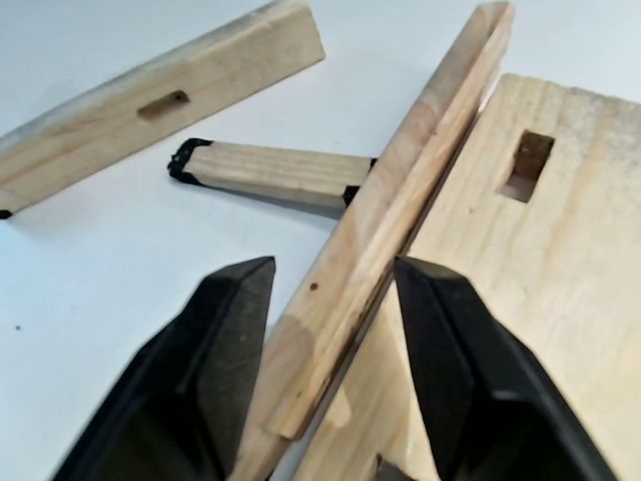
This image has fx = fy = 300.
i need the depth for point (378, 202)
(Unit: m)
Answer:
approx. 0.126 metres
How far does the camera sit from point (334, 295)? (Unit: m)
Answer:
approx. 0.110 metres
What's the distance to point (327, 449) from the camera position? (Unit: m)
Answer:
approx. 0.094 metres
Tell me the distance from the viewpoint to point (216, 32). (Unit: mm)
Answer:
approx. 202 millimetres
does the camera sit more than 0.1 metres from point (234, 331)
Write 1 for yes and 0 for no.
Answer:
0
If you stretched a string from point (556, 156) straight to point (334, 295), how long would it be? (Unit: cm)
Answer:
approx. 11.2 centimetres
